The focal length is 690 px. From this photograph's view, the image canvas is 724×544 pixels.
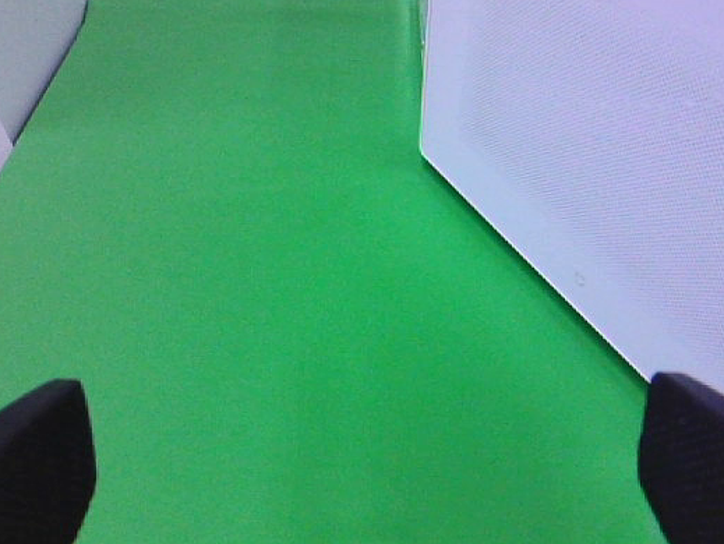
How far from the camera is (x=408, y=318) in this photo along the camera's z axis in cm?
43.5

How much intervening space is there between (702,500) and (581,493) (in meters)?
0.275

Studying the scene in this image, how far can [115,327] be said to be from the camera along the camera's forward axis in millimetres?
442

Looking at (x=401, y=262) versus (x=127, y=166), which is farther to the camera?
(x=127, y=166)

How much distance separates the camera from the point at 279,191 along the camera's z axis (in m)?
0.518

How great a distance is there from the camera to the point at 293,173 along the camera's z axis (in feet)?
1.739

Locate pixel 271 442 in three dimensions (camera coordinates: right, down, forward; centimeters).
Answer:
(-5.0, 9.4, 38.5)

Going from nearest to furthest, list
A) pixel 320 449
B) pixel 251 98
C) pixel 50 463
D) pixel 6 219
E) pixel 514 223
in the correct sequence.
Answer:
pixel 50 463, pixel 320 449, pixel 514 223, pixel 6 219, pixel 251 98

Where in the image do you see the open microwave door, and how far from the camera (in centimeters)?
[652, 152], 32.3 centimeters

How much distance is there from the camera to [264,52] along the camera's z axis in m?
0.642

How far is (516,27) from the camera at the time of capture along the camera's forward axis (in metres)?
0.372

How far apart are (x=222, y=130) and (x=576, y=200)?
1.014 ft

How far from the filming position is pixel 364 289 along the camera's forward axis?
45.3 centimetres

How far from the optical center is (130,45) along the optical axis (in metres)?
0.660

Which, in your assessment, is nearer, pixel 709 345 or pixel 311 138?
pixel 709 345

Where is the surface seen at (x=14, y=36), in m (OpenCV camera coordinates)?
(-0.300, -0.203, 0.596)

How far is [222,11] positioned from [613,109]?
482 millimetres

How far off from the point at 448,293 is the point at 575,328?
8.1cm
